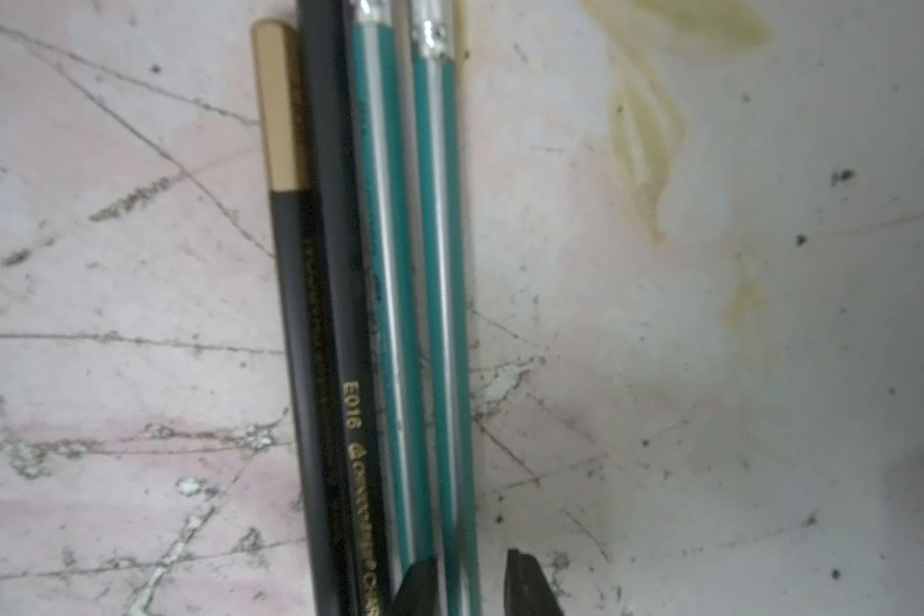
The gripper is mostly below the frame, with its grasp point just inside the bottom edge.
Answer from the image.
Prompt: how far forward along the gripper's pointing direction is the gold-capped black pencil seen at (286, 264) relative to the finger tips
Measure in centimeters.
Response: 1.6cm

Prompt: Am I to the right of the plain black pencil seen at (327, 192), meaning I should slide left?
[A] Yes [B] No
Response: [A] Yes

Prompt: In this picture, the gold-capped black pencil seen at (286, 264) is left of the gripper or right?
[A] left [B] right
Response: [A] left

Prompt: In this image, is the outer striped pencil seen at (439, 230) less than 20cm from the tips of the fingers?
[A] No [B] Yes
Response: [B] Yes

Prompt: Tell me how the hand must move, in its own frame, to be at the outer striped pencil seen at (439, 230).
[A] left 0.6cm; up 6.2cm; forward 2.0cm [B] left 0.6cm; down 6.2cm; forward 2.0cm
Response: [A] left 0.6cm; up 6.2cm; forward 2.0cm

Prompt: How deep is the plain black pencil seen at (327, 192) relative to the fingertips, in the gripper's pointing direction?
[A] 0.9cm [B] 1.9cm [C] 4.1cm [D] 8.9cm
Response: [B] 1.9cm

